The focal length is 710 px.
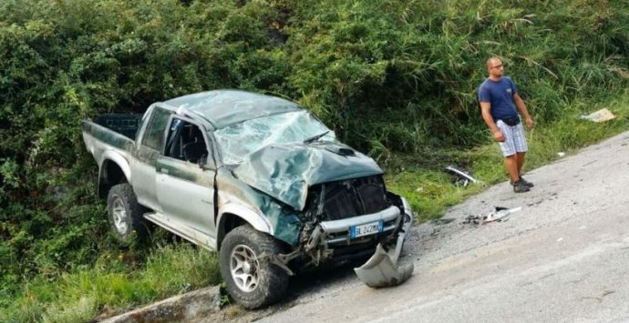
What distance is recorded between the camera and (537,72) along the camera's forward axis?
44.4ft

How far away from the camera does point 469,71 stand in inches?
519

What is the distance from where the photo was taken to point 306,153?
7164 millimetres

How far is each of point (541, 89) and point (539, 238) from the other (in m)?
6.55

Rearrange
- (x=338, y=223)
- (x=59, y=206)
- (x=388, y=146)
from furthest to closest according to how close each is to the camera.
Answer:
(x=388, y=146) → (x=59, y=206) → (x=338, y=223)

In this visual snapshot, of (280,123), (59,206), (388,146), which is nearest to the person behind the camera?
(280,123)

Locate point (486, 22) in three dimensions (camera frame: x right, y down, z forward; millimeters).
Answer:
(3524, -2860, 14547)

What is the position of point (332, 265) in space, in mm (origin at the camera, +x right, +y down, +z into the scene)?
(171, 997, 6805)

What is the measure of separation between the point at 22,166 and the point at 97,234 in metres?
1.75

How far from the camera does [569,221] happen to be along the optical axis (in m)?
7.44

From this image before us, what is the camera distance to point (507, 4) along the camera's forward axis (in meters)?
15.2

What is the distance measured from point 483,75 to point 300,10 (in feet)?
13.2

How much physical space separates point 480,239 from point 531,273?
4.32ft

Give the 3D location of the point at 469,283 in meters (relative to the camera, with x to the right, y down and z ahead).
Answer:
(1.40, 1.10, 6.37)

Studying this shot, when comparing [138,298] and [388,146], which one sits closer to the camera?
[138,298]

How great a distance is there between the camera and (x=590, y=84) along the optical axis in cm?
1377

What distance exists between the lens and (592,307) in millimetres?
5395

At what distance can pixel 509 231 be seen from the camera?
7602mm

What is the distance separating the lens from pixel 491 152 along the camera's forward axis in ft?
37.2

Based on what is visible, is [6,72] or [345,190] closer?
[345,190]

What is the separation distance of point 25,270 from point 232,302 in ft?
9.77

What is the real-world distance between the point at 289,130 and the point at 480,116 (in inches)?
230
